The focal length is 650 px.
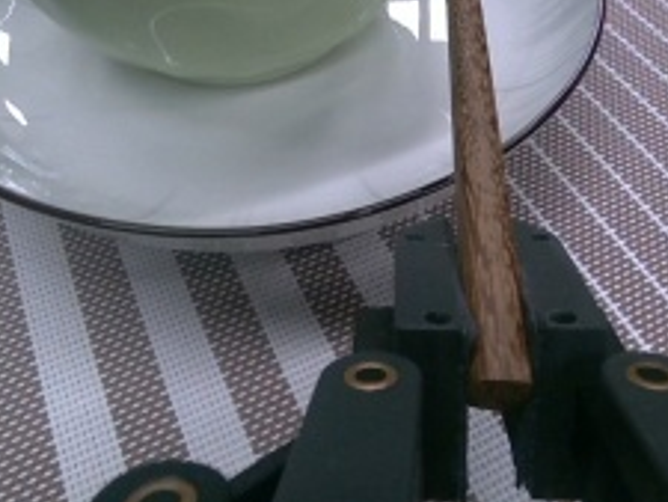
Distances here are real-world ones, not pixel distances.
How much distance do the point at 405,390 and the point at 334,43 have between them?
11.6 centimetres

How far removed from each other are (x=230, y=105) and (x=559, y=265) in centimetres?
11.0

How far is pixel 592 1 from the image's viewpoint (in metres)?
0.154

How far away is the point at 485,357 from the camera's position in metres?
0.080

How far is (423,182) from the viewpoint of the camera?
0.489 ft

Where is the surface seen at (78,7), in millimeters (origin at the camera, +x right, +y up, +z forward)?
(-53, 51, 140)

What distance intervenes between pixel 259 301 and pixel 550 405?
84 mm

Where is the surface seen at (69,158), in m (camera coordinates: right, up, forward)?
(-0.063, 0.022, 0.162)

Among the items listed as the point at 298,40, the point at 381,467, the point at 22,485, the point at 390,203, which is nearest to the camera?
the point at 381,467

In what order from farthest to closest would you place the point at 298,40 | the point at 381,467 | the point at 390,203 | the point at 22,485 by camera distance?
the point at 298,40
the point at 22,485
the point at 390,203
the point at 381,467

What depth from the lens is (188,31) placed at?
14.3cm

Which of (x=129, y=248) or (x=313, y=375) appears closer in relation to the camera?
(x=313, y=375)

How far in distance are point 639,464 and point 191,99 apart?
0.147m

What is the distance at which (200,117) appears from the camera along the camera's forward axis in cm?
17.1

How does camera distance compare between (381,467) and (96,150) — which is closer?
(381,467)

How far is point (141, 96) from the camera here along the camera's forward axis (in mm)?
176

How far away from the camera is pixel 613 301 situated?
14.1 centimetres

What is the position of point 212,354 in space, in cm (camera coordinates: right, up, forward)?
(-2.5, -2.2, 14.1)

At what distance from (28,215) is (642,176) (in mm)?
156

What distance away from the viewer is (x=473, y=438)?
4.52 inches

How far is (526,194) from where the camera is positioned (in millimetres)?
160

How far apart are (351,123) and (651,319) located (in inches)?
3.44

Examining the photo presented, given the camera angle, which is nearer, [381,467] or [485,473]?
[381,467]
